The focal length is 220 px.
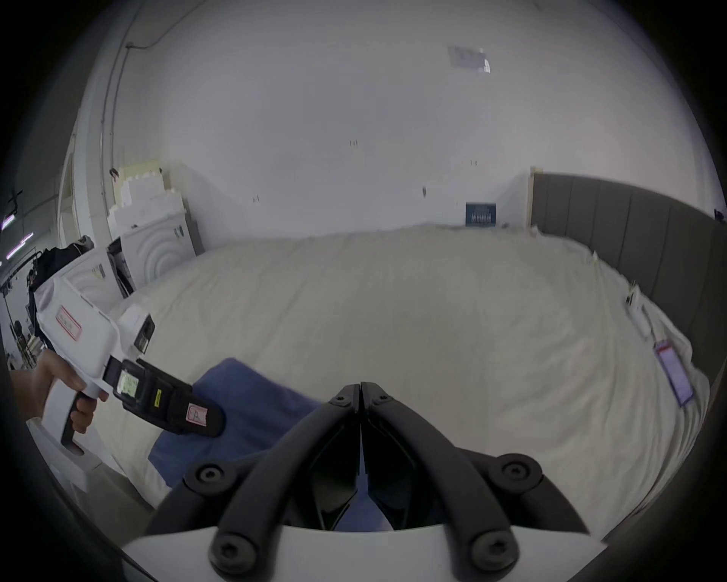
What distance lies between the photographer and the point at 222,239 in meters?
1.302

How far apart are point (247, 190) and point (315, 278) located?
1004 mm

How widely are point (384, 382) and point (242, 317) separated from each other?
35.0cm

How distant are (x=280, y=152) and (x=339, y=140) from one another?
1.132 ft

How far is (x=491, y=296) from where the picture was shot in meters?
0.398

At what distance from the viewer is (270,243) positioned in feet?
3.519

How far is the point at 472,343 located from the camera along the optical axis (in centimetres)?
30.5

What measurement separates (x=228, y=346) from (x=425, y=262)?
524 millimetres

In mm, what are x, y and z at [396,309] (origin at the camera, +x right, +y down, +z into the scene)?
(62, 34, 407)

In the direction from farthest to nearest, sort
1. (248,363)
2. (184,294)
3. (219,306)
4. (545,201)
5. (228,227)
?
(228,227) → (545,201) → (184,294) → (219,306) → (248,363)

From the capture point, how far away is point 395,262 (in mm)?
604

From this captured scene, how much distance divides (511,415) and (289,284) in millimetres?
545

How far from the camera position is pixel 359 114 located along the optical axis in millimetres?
850

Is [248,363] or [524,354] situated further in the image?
[248,363]

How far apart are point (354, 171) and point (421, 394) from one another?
107.6 centimetres

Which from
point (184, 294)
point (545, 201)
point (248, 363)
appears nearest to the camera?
point (248, 363)

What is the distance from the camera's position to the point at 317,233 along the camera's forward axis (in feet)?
3.906

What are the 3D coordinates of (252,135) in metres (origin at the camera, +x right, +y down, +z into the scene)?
(-0.658, -0.923, 0.940)

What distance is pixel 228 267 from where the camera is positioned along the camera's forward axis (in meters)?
0.764

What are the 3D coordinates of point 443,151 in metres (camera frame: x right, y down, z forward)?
(0.396, -0.703, 0.887)

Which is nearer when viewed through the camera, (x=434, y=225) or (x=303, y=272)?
(x=303, y=272)

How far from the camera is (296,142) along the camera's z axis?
3.129ft

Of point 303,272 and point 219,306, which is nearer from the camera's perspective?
point 219,306
